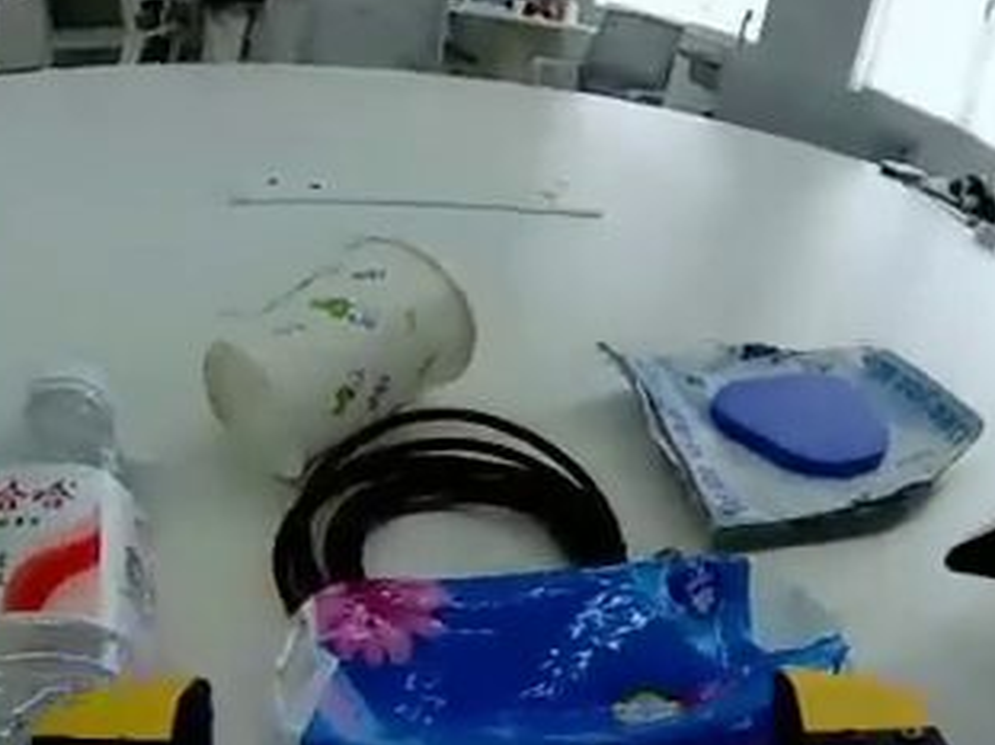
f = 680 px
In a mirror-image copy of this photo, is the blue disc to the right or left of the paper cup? left
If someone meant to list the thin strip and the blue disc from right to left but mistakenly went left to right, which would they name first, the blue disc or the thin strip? the thin strip
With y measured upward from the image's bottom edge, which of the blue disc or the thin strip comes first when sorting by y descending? the thin strip
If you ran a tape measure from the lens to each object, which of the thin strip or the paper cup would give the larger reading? the thin strip
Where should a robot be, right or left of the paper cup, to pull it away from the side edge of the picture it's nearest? right
